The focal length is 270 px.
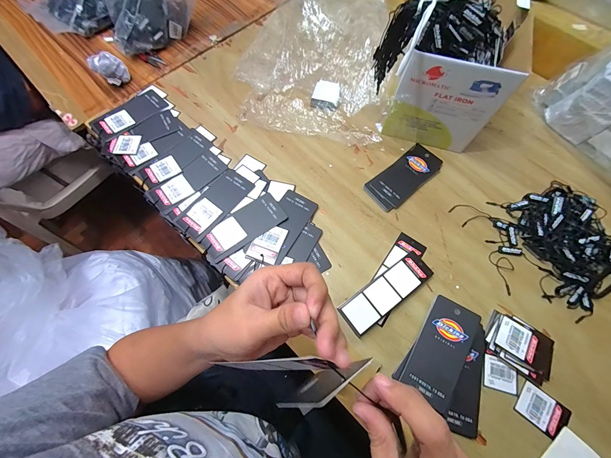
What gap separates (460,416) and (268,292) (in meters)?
0.252

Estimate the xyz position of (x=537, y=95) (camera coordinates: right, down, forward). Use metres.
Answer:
(0.381, -0.220, 0.440)

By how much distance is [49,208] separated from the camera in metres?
0.912

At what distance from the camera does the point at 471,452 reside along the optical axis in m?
0.272

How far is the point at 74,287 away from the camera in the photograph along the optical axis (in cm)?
74.3

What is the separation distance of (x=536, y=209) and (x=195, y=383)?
55.3 cm

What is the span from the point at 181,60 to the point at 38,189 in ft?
2.617

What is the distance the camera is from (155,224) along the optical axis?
4.269ft

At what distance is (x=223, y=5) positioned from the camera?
0.544 metres

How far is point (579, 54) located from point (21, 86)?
3.837 ft

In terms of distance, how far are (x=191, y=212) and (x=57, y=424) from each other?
23.0 cm

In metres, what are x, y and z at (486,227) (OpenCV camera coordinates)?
(0.244, -0.001, 0.362)

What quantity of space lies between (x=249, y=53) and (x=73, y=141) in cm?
69.9

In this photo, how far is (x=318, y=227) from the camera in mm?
358

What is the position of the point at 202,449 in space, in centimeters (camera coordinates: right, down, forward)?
(-8.7, 18.7, 22.6)

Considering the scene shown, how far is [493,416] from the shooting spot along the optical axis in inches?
11.21

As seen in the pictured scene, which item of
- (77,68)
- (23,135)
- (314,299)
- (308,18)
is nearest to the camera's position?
(314,299)

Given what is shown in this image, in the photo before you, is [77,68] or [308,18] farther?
[77,68]

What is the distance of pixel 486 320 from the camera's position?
0.318m

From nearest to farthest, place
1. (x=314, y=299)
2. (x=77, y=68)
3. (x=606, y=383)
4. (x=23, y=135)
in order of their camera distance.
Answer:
(x=314, y=299)
(x=606, y=383)
(x=77, y=68)
(x=23, y=135)

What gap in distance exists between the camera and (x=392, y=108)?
364 millimetres

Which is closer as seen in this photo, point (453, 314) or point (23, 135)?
point (453, 314)
